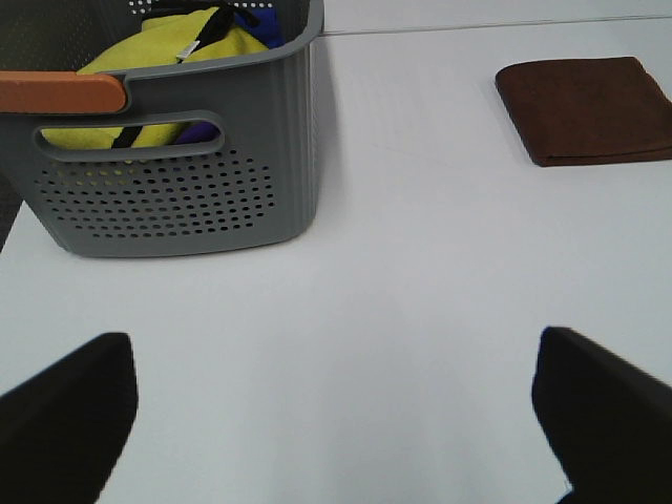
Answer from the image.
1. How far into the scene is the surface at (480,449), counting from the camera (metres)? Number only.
0.333
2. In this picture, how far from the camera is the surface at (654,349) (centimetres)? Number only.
37.4
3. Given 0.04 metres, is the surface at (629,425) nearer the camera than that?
no
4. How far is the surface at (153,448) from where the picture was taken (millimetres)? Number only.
337
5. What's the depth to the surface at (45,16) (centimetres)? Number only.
45.9
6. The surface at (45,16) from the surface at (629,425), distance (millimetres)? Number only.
527
